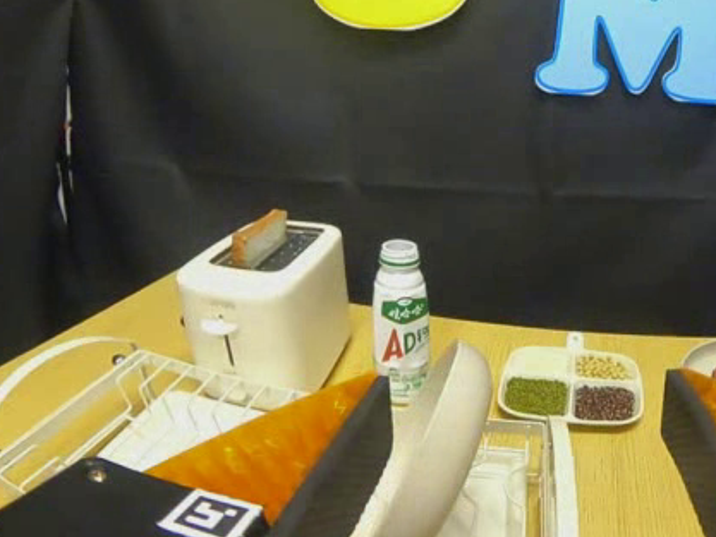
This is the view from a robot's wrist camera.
Question: Who is nearer to the camera, pixel (121, 306) or pixel (198, 362)?
Answer: Pixel (198, 362), by the look of it.

Question: Please tell me the depth of pixel (74, 146) as seen from the camera.
Answer: It's 102.4cm away.

Question: Tell me how far into the scene pixel (320, 199) sits, measured from the camera.
Answer: About 91.5cm from the camera.

